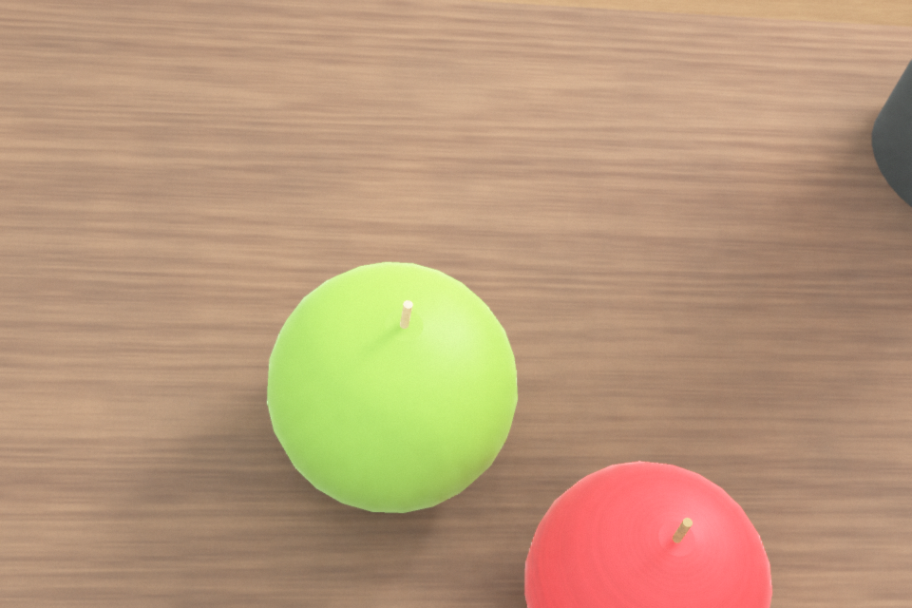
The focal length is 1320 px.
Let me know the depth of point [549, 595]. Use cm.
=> It's about 34.9 cm away.
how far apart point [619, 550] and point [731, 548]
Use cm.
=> It comes to 3.0 cm.
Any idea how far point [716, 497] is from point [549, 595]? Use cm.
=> The distance is about 5.3 cm.
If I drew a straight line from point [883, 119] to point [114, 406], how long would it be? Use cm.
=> Roughly 30.7 cm.
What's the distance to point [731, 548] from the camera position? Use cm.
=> I'd estimate 34.5 cm.
